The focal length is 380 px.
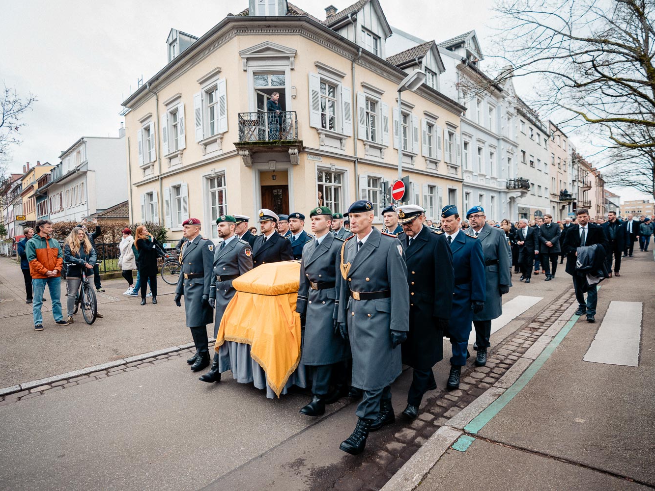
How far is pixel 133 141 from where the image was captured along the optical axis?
21744 mm

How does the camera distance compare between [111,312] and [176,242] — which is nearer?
[111,312]

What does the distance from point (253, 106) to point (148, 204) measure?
10.1 meters

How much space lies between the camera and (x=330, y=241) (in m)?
3.97

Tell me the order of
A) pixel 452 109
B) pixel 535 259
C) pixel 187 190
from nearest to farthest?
pixel 535 259 → pixel 187 190 → pixel 452 109

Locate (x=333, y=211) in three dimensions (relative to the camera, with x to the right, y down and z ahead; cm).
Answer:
(28, -147, 1622)

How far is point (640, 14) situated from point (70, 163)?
46172 mm

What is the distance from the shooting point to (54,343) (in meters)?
6.32

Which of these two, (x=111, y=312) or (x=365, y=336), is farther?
(x=111, y=312)

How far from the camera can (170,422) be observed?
146 inches

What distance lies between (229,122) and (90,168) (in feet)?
81.7

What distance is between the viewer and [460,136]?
25.1 meters

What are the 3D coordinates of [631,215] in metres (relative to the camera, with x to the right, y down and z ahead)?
(17.15, -1.71, 21.33)

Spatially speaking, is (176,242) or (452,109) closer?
(176,242)

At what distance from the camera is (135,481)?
9.32ft

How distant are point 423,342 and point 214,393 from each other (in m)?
2.47

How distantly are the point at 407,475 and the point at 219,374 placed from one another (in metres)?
2.69

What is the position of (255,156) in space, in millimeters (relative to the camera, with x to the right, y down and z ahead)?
(-2736, -3369, 14369)

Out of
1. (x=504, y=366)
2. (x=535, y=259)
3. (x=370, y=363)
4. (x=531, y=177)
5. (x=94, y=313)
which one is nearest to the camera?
(x=370, y=363)

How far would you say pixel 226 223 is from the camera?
195 inches

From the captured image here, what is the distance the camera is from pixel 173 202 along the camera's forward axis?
60.2 feet

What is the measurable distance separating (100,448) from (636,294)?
11378 millimetres

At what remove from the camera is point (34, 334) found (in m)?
6.87
